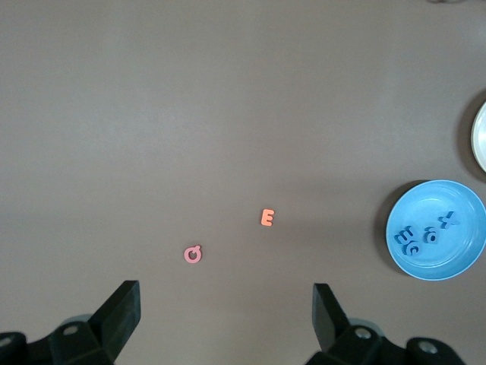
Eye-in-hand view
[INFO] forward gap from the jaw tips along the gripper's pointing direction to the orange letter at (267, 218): 15.9 in
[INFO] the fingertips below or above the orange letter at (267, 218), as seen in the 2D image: below
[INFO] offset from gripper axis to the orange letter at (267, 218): 2.1 in right / 1.4 in down
